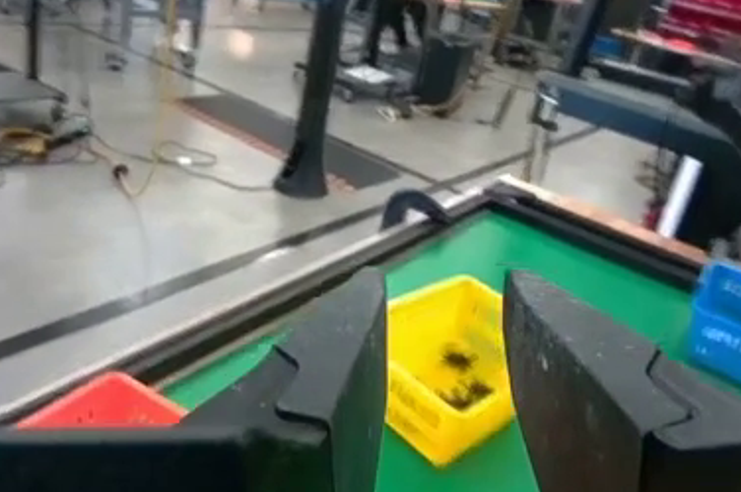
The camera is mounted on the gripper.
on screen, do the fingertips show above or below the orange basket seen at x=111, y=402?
above

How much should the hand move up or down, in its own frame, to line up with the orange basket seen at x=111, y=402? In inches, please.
6.6 down

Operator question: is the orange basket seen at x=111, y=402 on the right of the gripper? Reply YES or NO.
NO

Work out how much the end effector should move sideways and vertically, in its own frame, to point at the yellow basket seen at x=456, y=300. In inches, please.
1.7 to the right, 8.3 down

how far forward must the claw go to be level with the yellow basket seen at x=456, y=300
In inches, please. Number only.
14.3

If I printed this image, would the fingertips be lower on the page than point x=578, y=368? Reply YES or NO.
NO

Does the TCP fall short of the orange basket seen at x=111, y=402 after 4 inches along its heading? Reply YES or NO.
YES

